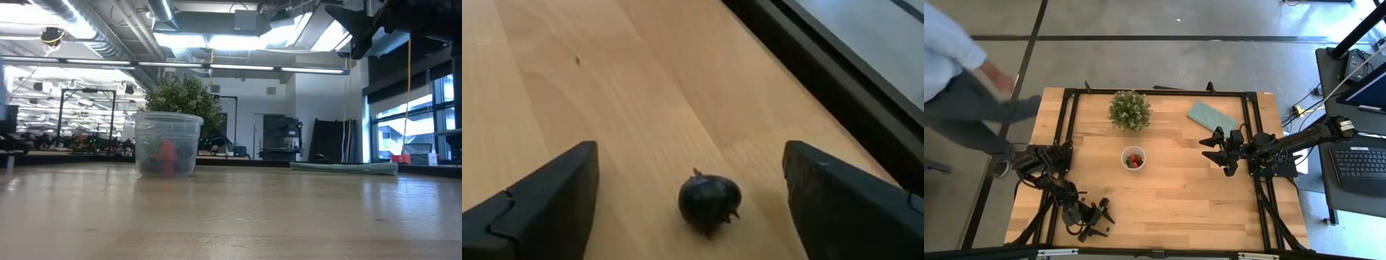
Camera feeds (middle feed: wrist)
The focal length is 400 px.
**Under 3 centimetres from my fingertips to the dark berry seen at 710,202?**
yes

